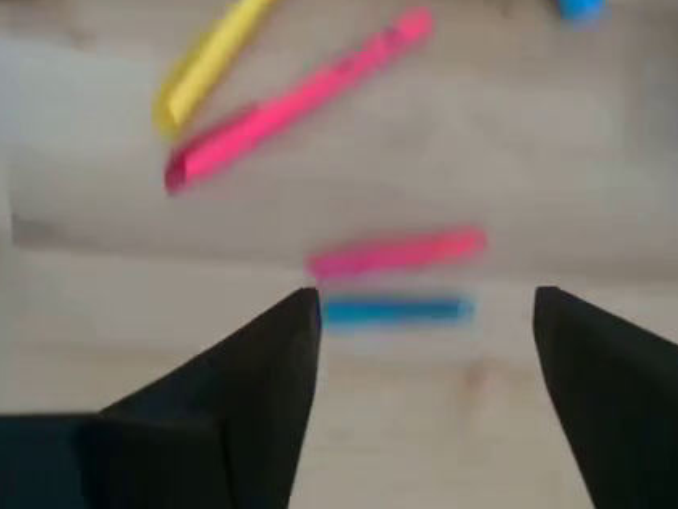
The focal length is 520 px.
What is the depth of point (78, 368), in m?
0.254
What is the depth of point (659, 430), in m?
0.066
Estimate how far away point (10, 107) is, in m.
0.221
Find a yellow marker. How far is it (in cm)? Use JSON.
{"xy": [203, 66], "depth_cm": 21.7}
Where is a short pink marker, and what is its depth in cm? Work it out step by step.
Location: (453, 245)
Edge pixels: (308, 268), (486, 241)
Apparent size = √((486 - 308)² + (268 - 241)²) = 180 px
Physical size ≈ 8.9 cm
Distance from the camera = focal length · physical size / apparent size = 520 · 8.9 / 180 = 25.7 cm
